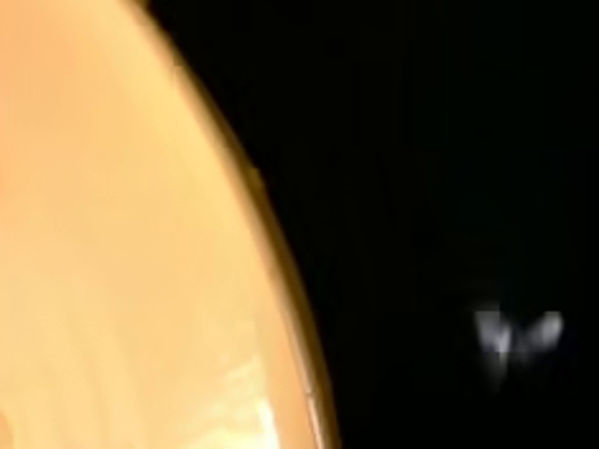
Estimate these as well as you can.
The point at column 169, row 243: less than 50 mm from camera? No.
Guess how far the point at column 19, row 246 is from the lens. About 111 mm.
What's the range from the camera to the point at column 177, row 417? About 103 mm.
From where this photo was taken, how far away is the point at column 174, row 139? About 100 mm.
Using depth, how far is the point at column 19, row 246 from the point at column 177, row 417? About 31 mm.
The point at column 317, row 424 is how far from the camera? About 93 mm.
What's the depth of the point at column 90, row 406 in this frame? About 108 mm.
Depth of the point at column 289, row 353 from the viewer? About 95 mm.
